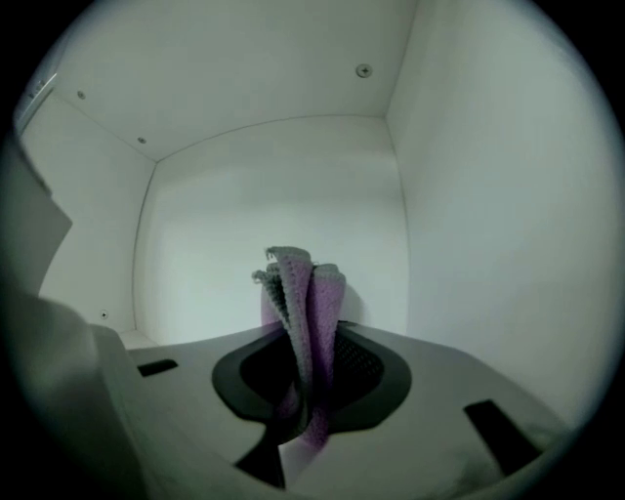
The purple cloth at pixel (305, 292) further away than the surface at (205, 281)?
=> No
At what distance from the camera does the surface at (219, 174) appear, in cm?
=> About 14.5 centimetres
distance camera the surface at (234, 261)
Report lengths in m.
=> About 0.133 metres
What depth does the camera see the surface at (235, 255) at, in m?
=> About 0.134 metres
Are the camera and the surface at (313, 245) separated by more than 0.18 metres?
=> No
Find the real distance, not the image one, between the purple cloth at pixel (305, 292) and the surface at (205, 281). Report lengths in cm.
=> About 11.8 centimetres
